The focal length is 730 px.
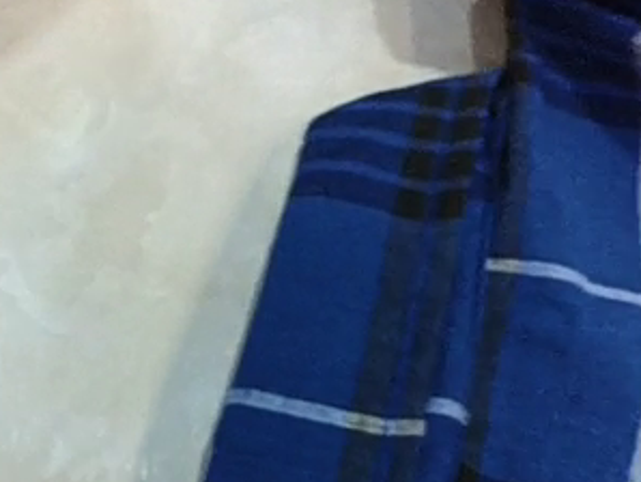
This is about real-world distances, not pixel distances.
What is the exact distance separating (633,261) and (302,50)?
94 millimetres

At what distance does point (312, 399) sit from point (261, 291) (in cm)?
2.2

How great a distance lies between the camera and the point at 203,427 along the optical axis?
0.444 feet

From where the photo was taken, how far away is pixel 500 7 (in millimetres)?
201

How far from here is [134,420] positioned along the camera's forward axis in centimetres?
13.3

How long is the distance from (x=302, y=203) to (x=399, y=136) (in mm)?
28

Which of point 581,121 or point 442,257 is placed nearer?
point 442,257

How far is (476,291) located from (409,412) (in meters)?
0.029

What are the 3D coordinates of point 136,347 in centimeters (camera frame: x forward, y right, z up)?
(14.0, -3.6, -2.1)

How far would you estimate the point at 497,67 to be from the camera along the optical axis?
0.190 meters

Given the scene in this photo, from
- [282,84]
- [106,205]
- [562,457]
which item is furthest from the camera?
[282,84]

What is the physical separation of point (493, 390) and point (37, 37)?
0.440 feet

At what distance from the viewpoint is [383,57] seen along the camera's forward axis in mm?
184

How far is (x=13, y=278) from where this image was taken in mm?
141

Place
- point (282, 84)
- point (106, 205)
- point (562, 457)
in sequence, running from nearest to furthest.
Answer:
point (562, 457)
point (106, 205)
point (282, 84)

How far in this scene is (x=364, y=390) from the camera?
13.0 cm

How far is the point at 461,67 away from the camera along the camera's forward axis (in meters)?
0.187

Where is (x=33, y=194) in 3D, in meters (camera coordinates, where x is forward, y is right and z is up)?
(0.150, -0.062, 0.011)

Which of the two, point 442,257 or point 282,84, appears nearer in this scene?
point 442,257

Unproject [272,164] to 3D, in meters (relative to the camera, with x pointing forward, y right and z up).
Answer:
(0.163, -0.011, 0.017)

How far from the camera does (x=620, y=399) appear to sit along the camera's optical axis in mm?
139

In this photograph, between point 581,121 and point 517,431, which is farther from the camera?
point 581,121

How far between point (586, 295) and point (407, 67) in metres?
0.073
